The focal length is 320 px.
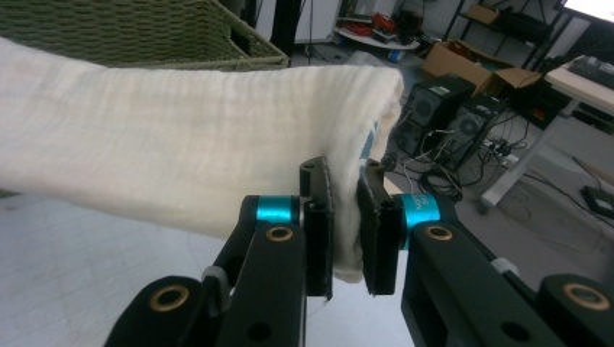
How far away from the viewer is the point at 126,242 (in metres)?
0.30

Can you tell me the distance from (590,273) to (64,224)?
1822mm

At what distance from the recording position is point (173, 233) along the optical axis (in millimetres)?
320

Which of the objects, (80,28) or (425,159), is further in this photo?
(425,159)

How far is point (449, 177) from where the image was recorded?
1.59 metres

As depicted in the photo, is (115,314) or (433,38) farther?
(433,38)

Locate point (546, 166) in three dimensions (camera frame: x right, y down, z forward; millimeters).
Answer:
(1489, -37, 1937)

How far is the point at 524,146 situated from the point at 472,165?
53.7 cm

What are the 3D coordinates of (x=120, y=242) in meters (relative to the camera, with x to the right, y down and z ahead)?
(-0.179, 0.067, 0.302)

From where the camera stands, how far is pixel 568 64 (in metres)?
1.22

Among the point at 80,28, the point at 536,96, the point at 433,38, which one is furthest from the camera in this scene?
the point at 433,38

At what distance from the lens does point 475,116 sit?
1.49 m

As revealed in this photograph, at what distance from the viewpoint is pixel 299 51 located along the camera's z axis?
2.44 meters

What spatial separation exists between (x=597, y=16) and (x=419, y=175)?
0.91 m

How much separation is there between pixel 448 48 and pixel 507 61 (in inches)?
26.24

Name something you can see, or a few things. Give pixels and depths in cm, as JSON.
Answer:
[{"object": "cloth", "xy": [180, 145], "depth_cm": 10.9}]

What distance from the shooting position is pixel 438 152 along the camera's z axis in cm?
163.0

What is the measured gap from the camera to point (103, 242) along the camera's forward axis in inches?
11.75
